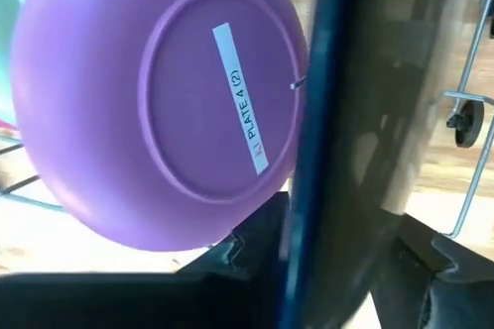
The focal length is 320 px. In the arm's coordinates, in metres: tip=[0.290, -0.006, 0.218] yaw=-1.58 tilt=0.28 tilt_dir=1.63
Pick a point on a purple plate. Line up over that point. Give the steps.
Purple plate: at (160, 55)
Where the gripper would land: (371, 87)
Error right in the image ~ -0.076 m
Error up in the image ~ 0.044 m
Image right, in the arm's axes = (cos(yaw), sin(yaw)) = (cos(-1.58), sin(-1.58)) = (-0.009, -1.000)
Image up, in the arm's axes = (-sin(yaw), cos(yaw)) = (1.000, -0.009)
Move = error right * image right + error up * image up = -0.076 * (-0.009, -1.000) + 0.044 * (1.000, -0.009) = (0.045, 0.076) m
New position = tip + move = (0.290, -0.006) + (0.045, 0.076) = (0.335, 0.070) m
Distance to move = sqrt(0.045**2 + 0.076**2) = 0.088 m
Lined up before moving (within 0.02 m)? 0.088 >= 0.02, so no
